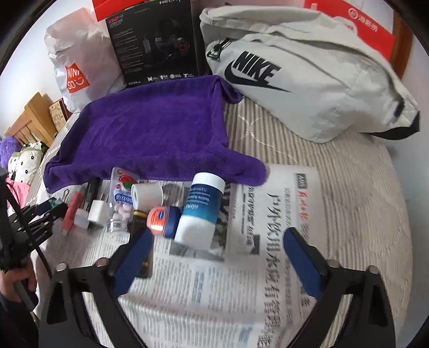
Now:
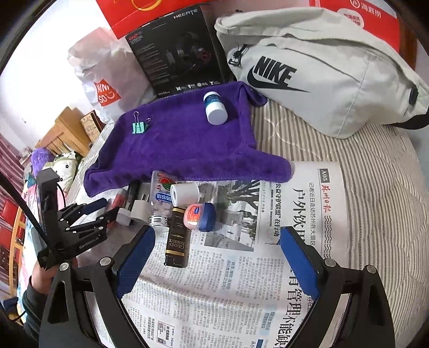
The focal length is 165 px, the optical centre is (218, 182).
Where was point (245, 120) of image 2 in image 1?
[217, 116]
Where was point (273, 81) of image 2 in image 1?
[252, 77]
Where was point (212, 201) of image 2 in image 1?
[177, 204]
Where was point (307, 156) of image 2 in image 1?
[282, 159]
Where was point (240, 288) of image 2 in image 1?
[212, 301]
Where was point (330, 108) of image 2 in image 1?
[312, 111]
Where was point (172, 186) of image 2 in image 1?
[133, 186]
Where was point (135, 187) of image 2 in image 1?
[94, 185]
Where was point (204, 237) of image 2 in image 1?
[169, 244]
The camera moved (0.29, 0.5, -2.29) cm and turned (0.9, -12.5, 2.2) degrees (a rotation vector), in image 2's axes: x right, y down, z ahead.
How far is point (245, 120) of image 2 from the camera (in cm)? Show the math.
In image 1: (217, 116)
Lens distortion: small
Corrected for the turn = (217, 116) rotated by (-0.9, 12.5, -2.2) degrees = (251, 117)
Parallax in x = 251 − 245 = 6 px, too small to triangulate
Depth by eye ≈ 23.7 cm
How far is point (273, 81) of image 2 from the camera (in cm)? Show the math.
In image 1: (252, 77)
Lens distortion: too large to triangulate
Depth by eye ≈ 23.7 cm
